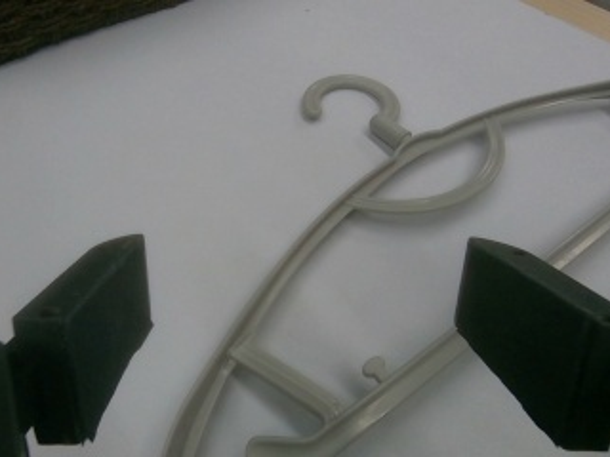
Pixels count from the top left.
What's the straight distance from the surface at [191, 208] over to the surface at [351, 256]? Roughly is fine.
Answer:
93 mm.
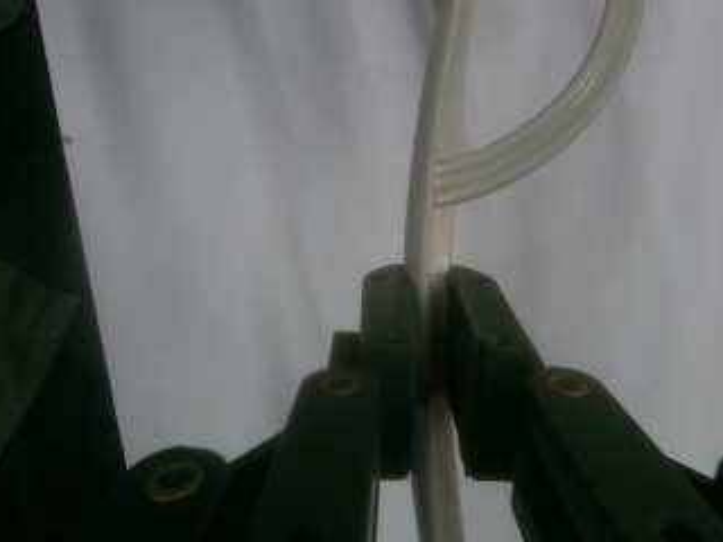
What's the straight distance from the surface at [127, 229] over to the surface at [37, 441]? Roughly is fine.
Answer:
123 mm.
